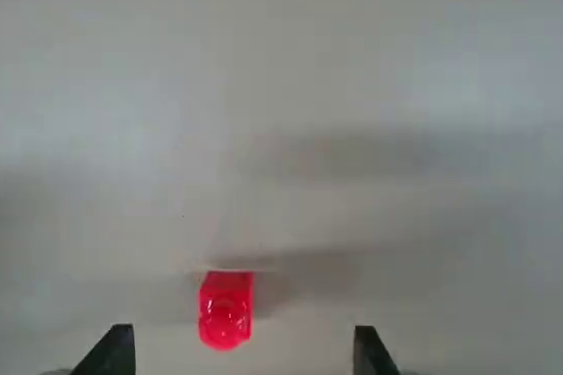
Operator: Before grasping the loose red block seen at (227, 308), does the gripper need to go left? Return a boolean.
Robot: True
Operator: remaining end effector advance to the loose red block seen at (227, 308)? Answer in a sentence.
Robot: The approach depth from the fingertips to the loose red block seen at (227, 308) is about 3 in.
